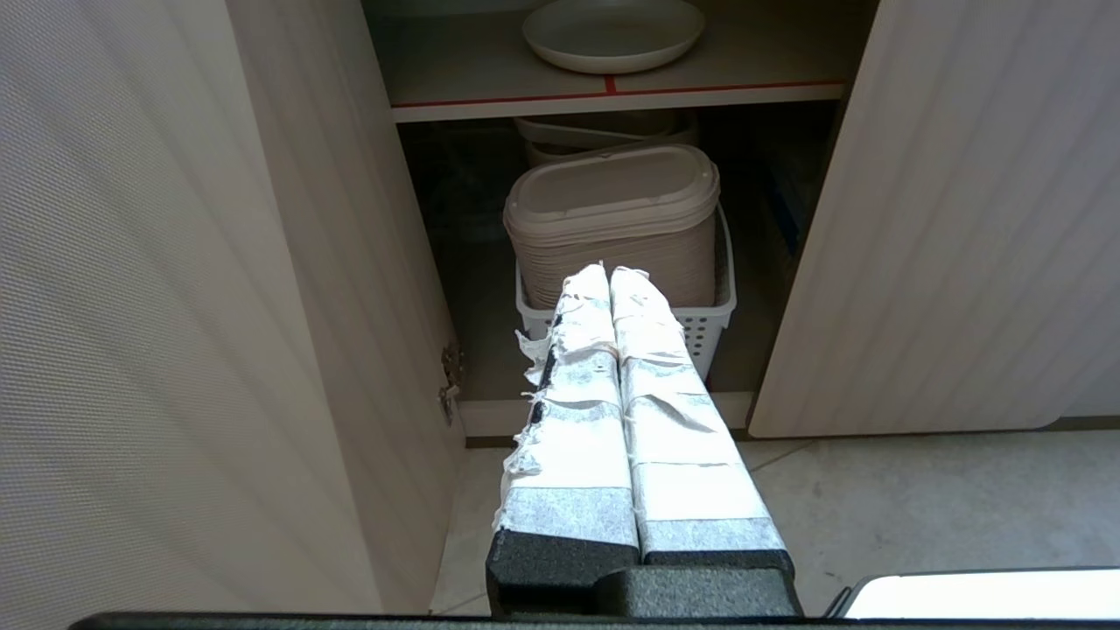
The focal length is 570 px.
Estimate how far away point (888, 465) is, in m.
0.780
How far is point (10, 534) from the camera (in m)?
0.209
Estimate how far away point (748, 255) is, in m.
0.879
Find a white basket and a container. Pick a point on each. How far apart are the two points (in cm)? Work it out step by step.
White basket: at (705, 320), depth: about 65.4 cm
Container: at (616, 208), depth: about 58.5 cm
Offset in the image plane: about 15.9 cm
Depth offset = 65.4 - 58.5 = 6.9 cm
Straight-line distance = sqrt(offset in the image plane^2 + depth offset^2) = sqrt(15.9^2 + 6.9^2) = 17.3 cm
